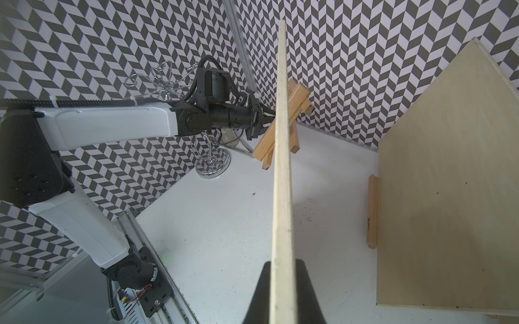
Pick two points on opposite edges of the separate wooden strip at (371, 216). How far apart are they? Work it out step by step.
Actual size ~ 19.9 cm
Edge pixels: (371, 248), (372, 174)
Size in pixels = sqrt((372 - 371)**2 + (248 - 174)**2) = 74 px
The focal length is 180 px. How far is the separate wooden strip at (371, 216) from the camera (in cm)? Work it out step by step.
Distance = focal length * actual size / size in pixels = 180 * 19.9 / 74 = 48.4 cm
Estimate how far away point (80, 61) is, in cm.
50.3
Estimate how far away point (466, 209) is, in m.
0.245
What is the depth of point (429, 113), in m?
0.387
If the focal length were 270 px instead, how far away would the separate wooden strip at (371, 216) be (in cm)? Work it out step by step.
Distance = focal length * actual size / size in pixels = 270 * 19.9 / 74 = 72.6 cm
